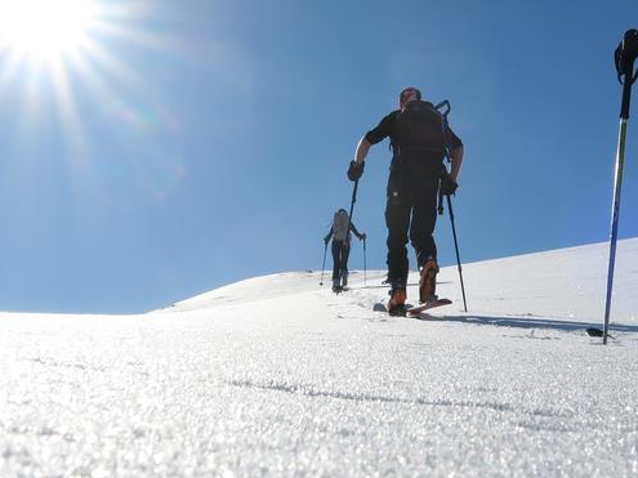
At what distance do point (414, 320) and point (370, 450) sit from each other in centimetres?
444

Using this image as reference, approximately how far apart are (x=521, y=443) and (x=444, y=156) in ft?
22.3

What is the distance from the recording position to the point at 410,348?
2.64 meters

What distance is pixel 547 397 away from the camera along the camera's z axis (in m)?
1.49

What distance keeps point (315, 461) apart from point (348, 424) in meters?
0.27

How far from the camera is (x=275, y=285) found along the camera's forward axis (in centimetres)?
2409

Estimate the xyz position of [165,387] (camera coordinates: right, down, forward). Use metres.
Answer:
(-0.22, 0.21, 1.37)

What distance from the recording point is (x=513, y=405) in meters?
1.36

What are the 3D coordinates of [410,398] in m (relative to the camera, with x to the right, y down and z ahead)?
(0.14, 0.24, 1.40)

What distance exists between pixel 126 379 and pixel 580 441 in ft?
2.38

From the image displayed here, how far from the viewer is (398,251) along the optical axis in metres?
7.33

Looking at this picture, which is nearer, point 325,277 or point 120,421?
point 120,421

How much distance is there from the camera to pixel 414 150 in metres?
7.50

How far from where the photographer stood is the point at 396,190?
7485 millimetres

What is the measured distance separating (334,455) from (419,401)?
54cm

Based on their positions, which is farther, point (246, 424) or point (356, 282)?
point (356, 282)

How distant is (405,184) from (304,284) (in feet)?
50.0

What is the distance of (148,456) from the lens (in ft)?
2.57

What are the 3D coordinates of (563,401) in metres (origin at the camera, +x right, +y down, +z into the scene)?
(0.39, 0.26, 1.43)

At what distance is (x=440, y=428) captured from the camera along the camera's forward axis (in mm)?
1079
